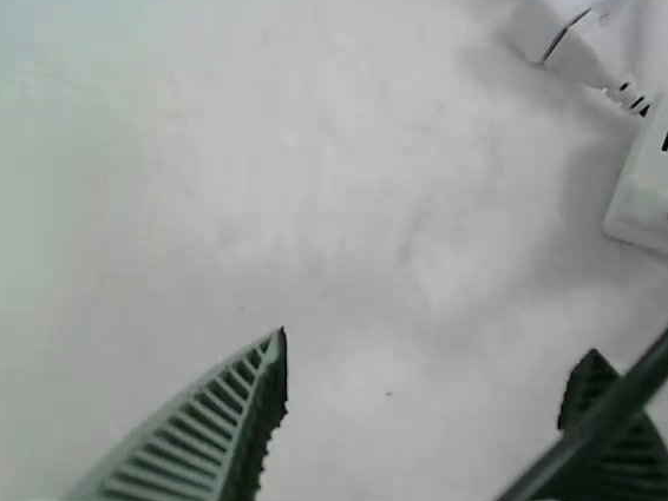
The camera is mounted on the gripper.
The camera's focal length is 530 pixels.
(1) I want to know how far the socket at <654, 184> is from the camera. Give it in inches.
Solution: about 6.7 in
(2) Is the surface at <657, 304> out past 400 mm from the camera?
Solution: no
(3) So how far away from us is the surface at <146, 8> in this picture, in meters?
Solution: about 0.234 m
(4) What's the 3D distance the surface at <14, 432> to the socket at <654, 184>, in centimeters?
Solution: about 23.1 cm
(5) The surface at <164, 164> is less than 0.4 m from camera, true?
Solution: yes
